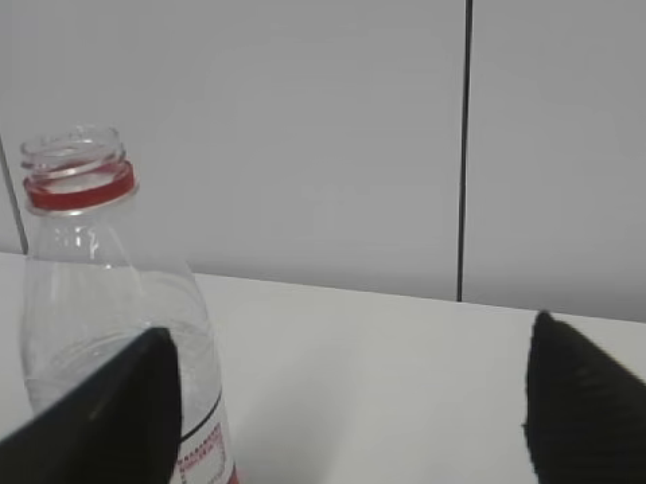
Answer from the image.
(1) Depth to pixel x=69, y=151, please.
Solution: Approximately 0.204 meters
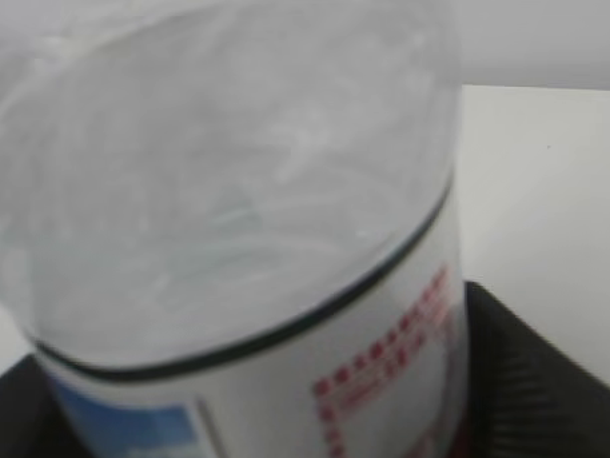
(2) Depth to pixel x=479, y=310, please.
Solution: Approximately 0.106 meters
